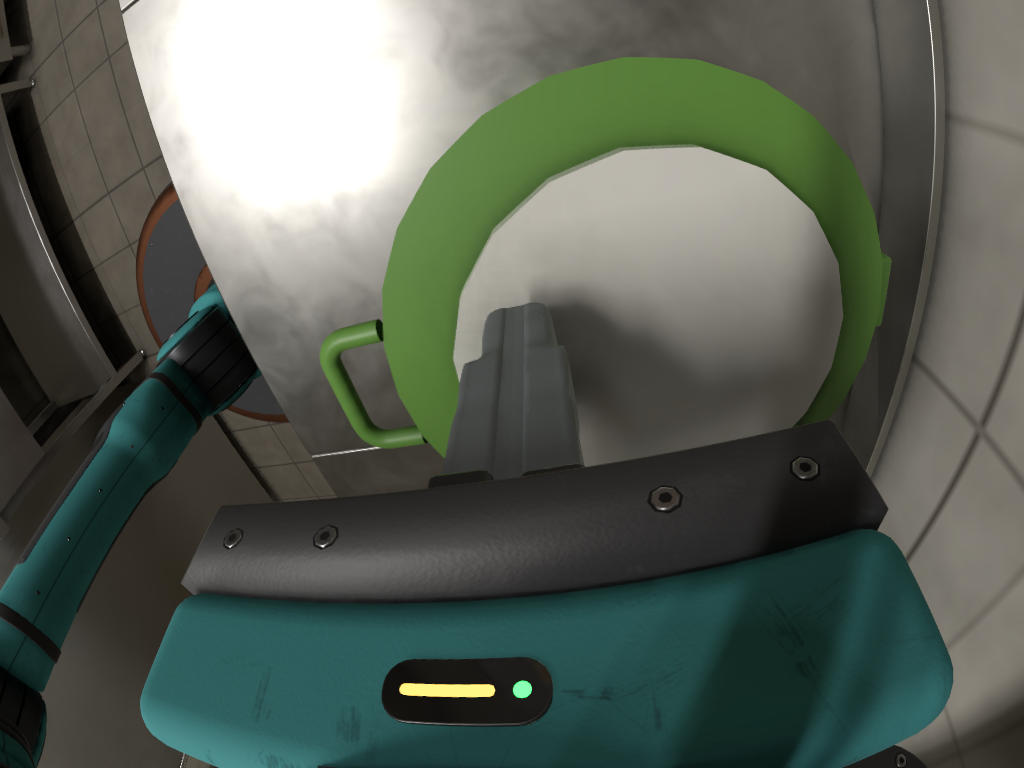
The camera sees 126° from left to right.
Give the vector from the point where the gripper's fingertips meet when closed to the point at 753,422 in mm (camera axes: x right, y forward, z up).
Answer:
(110, 47, -35)

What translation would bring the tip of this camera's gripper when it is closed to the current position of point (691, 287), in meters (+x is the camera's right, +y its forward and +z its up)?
(0.063, 0.010, 0.019)

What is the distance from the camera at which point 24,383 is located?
1156 millimetres

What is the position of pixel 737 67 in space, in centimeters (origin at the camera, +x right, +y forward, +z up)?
(14.7, 23.0, 20.6)

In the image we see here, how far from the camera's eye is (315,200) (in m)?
0.291

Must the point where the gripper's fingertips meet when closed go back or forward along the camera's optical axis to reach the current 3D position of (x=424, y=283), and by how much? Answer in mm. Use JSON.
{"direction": "forward", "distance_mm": 22}

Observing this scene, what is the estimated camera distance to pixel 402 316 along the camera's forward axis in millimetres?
182

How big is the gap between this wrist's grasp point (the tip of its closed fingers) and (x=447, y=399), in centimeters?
6.8

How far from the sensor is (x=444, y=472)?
9.1 cm

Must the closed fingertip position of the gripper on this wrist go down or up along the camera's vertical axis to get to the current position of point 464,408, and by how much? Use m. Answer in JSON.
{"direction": "down", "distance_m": 0.023}

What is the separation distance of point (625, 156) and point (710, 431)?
5.08 inches

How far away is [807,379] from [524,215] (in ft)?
0.479

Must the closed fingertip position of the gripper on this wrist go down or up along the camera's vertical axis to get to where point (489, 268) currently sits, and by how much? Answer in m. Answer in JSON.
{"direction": "up", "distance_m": 0.023}

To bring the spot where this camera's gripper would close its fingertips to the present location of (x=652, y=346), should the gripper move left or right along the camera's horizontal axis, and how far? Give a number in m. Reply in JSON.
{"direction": "right", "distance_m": 0.052}

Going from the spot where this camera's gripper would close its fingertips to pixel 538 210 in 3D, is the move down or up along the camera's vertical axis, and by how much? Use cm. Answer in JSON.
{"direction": "up", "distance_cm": 4.1}

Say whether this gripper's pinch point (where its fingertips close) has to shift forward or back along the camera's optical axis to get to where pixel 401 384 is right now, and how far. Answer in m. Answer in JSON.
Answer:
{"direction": "forward", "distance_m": 0.050}

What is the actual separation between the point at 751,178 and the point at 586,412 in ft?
0.377

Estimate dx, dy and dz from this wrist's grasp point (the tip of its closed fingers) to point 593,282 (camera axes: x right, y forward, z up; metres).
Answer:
(0.026, 0.010, 0.019)

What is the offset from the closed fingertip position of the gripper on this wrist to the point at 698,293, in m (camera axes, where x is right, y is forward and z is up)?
(0.066, 0.011, 0.017)

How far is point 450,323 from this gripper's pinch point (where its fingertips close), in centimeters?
4.3
